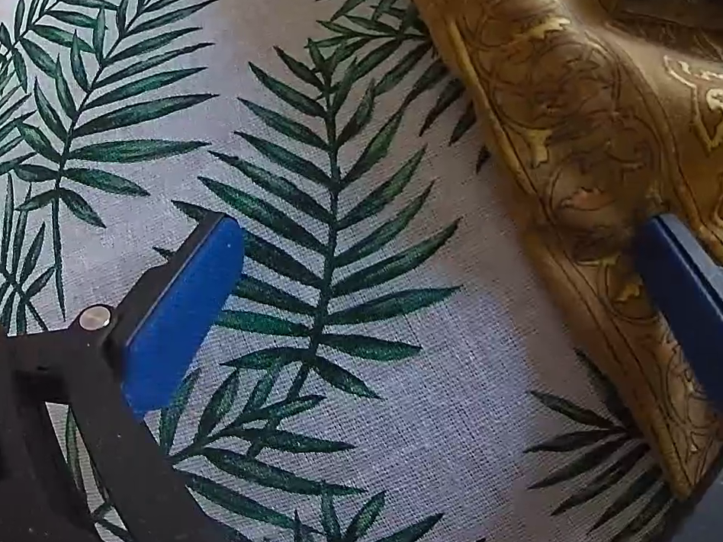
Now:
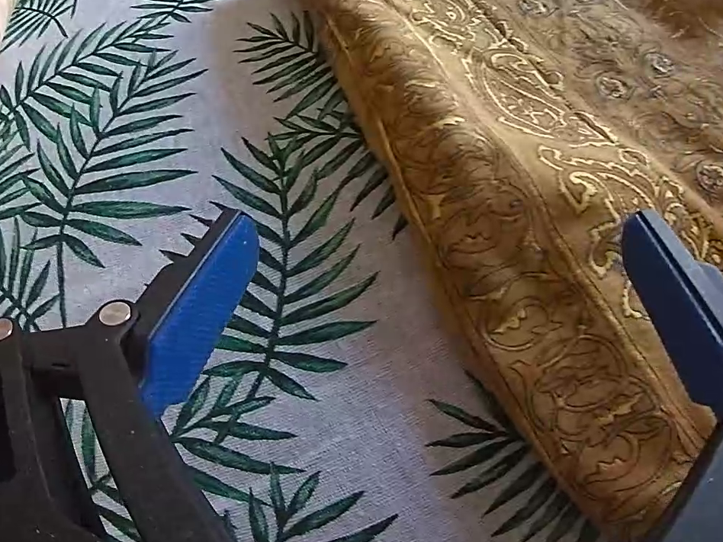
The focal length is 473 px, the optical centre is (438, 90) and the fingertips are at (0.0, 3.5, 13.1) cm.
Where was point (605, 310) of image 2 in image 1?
out of view
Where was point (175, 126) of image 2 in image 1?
[192, 41]
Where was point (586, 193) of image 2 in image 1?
[722, 123]
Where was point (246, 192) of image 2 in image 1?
[281, 117]
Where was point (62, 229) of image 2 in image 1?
[58, 182]
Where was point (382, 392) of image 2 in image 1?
[468, 384]
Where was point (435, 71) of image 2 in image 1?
out of view
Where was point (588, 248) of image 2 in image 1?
[714, 200]
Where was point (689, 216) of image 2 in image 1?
out of view
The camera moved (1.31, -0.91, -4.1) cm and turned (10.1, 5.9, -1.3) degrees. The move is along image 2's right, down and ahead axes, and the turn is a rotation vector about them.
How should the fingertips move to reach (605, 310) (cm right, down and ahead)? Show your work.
Match in image 1: out of view, so can't triangulate
Depth by eye ≈ 12.2 cm
Right of the camera ≈ 4.9 cm
Down from the camera ≈ 6.5 cm
Offset = (right, down, depth) - fingertips = (4.9, 6.5, 12.2) - (0.0, 3.5, 13.1) = (4.9, 3.0, -0.9) cm
Between the fingers? no
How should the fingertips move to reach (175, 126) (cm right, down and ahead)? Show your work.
Match in image 1: (192, 41)
Lens distortion: too large to triangulate
Depth by eye ≈ 17.9 cm
Right of the camera ≈ -11.2 cm
Down from the camera ≈ 1.5 cm
Offset = (right, down, depth) - fingertips = (-11.2, 1.5, 17.9) - (0.0, 3.5, 13.1) = (-11.2, -2.0, 4.8) cm
Between the fingers? no
